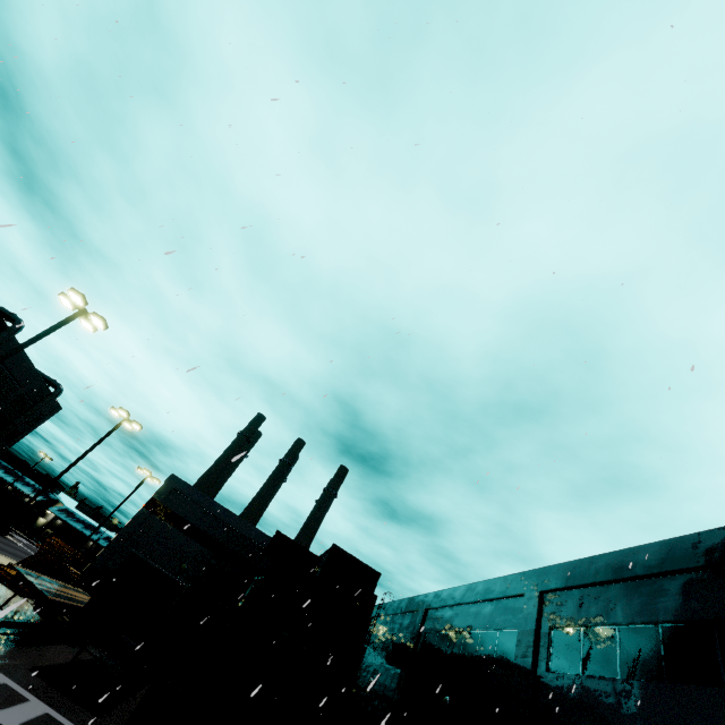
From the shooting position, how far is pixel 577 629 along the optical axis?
1305 centimetres

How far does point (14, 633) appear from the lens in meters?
13.7

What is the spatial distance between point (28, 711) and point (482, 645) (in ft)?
55.3

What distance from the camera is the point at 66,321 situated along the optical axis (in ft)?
52.7

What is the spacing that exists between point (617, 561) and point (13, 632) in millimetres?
22399

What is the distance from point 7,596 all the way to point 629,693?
2539cm

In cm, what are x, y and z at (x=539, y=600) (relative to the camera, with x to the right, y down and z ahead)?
(734, 987, 1501)

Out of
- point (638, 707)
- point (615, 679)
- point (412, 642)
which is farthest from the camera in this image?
point (412, 642)

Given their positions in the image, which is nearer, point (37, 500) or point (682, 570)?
point (682, 570)

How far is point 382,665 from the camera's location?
25.1 meters

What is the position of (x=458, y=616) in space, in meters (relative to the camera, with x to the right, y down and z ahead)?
(5.29, 14.06, 20.05)

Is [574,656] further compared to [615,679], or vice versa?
[574,656]

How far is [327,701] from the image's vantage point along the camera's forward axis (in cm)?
1252

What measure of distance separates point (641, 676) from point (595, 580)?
2.98 meters

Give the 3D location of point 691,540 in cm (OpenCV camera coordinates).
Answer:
(980, 531, 1080)

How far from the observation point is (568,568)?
47.7ft

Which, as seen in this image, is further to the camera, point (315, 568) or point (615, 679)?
point (315, 568)

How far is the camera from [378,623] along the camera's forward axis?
29.9 metres

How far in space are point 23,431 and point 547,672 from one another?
65.1m

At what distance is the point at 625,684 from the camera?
10461 mm

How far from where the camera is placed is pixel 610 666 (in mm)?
11273

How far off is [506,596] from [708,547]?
9353 mm

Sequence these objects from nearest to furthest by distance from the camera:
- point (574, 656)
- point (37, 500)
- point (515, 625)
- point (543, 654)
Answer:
point (574, 656) < point (543, 654) < point (515, 625) < point (37, 500)
